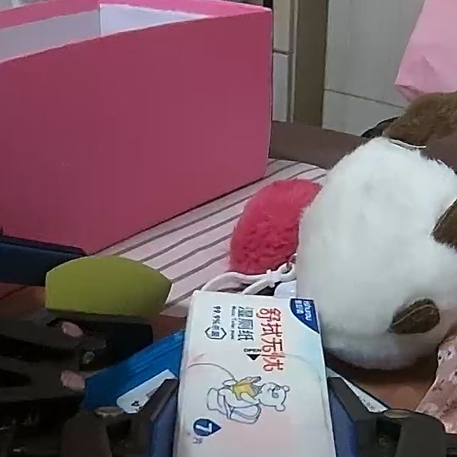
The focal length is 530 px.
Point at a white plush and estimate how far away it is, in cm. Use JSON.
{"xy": [369, 256], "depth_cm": 16.9}
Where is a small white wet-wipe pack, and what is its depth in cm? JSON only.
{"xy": [253, 453], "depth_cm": 11.5}
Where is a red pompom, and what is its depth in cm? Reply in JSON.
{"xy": [265, 237], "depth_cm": 23.0}
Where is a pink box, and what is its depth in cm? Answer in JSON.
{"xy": [84, 118], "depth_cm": 22.6}
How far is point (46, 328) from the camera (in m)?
0.141
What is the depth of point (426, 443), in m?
0.084
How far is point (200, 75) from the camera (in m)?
0.263
